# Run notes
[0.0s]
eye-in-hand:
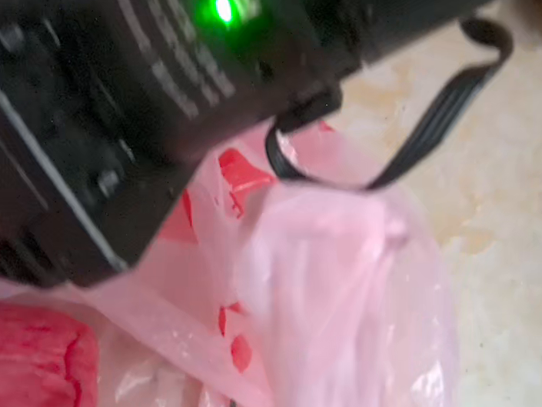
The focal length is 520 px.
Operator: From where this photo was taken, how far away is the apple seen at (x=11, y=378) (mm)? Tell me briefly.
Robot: Maybe 161 mm.
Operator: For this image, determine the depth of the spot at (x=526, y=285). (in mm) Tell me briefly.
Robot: Around 309 mm.
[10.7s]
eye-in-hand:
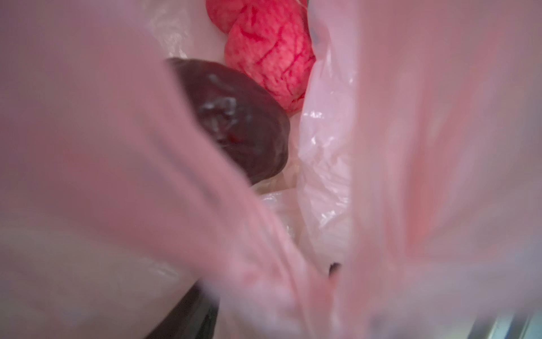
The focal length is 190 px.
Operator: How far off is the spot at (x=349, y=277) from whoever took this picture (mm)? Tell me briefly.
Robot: Maybe 134 mm.
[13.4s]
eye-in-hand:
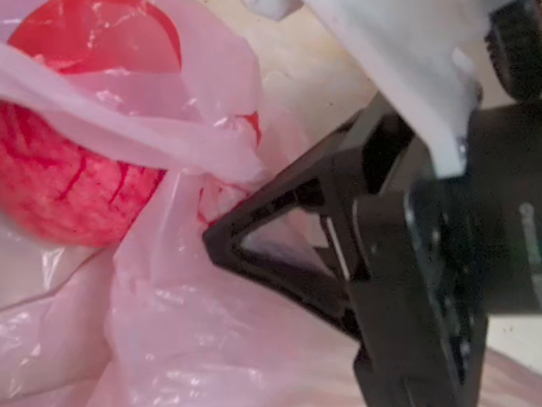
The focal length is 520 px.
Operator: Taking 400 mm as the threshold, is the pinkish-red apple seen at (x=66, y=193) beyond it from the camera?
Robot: no
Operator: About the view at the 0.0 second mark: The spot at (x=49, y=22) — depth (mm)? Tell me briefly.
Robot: It's about 106 mm away.
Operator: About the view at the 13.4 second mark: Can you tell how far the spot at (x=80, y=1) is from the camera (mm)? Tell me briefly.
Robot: Around 168 mm.
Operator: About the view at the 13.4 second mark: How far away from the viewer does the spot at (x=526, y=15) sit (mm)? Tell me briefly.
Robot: 122 mm.
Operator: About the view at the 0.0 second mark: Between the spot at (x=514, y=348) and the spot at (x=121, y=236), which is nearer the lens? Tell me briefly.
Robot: The spot at (x=121, y=236) is in front.
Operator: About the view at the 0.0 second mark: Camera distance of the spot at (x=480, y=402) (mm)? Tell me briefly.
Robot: Close to 269 mm.
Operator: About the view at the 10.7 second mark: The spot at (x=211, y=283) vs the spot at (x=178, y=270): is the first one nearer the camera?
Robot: yes
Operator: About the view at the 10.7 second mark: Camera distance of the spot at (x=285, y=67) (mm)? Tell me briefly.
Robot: I'd say 98 mm.
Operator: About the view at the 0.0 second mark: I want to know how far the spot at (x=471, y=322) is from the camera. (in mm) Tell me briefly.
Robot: Around 287 mm.
